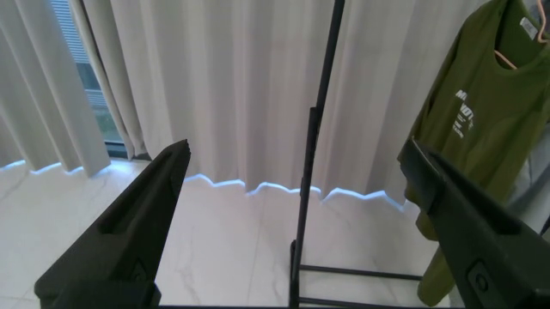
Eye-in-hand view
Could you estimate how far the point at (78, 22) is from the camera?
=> 1.20 m
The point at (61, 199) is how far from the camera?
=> 1.43 m
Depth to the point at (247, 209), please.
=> 1.43 m
